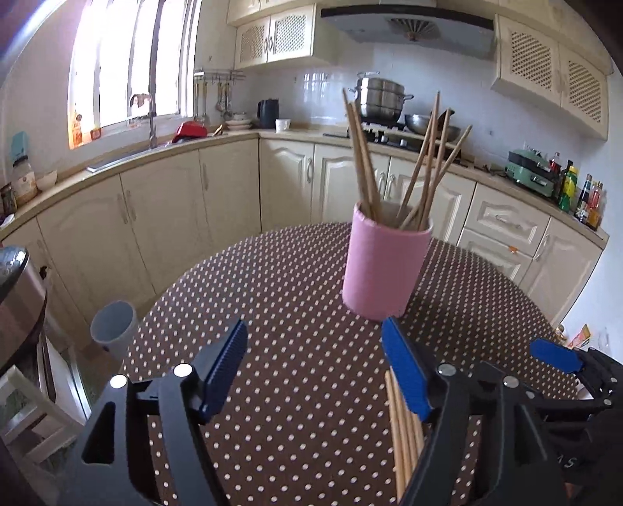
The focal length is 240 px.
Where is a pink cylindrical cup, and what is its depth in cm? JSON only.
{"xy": [386, 257], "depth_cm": 20.8}
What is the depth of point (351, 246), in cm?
23.9
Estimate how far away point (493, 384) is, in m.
0.062
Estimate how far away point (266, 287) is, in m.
0.286
